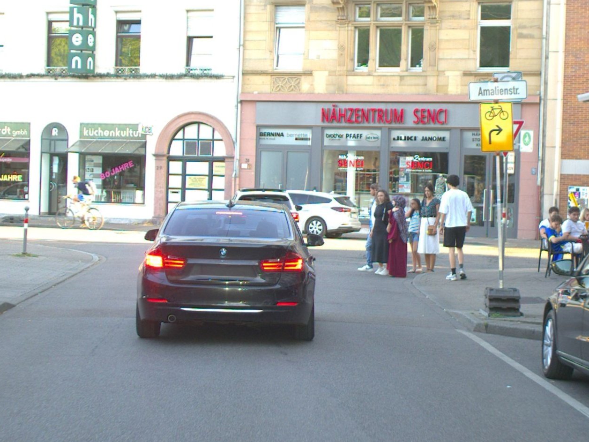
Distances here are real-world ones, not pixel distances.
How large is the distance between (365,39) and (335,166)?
436 centimetres

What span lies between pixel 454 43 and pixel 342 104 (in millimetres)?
4335

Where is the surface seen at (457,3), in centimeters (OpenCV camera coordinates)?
(536, -710, 5273)

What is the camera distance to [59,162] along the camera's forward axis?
58890 millimetres

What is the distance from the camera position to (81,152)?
58073 millimetres

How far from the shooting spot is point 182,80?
56613 mm

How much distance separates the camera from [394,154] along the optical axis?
5349 cm

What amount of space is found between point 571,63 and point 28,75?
2006 cm

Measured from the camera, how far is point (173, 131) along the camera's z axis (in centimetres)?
5677

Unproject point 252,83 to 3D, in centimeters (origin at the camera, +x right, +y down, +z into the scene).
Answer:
(-146, -472, 5552)

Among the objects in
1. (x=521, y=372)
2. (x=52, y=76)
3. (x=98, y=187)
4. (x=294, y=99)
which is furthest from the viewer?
(x=52, y=76)

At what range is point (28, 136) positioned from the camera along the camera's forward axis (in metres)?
59.1

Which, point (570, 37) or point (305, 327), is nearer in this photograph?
point (305, 327)

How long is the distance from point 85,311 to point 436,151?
38.4 m

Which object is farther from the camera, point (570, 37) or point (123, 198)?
point (123, 198)

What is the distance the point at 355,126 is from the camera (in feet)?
177

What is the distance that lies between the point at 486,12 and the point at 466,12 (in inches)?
26.1

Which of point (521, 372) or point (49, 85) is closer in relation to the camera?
point (521, 372)

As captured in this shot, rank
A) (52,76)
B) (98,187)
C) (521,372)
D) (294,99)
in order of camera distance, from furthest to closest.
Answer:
1. (52,76)
2. (294,99)
3. (98,187)
4. (521,372)

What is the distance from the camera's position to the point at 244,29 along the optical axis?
55.7 m

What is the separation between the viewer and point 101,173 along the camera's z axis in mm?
58031

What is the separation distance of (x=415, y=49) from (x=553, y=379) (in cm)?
4586

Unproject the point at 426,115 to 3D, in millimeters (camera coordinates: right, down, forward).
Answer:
(4361, -3474, 53142)
